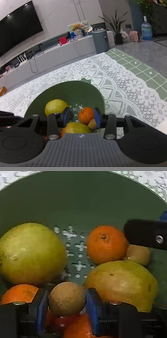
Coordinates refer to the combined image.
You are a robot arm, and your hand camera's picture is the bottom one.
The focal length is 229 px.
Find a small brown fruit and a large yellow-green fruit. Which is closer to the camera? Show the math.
Small brown fruit: at (67, 299), depth ≈ 14.6 cm
Large yellow-green fruit: at (30, 253), depth ≈ 20.0 cm
Depths: 14.6 < 20.0
Closer to the camera: small brown fruit
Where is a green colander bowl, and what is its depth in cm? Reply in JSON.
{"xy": [37, 194], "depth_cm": 24.2}
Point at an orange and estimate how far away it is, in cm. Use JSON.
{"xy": [106, 245], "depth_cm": 23.3}
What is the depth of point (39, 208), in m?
0.25
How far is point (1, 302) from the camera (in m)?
0.19
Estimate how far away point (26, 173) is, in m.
0.36
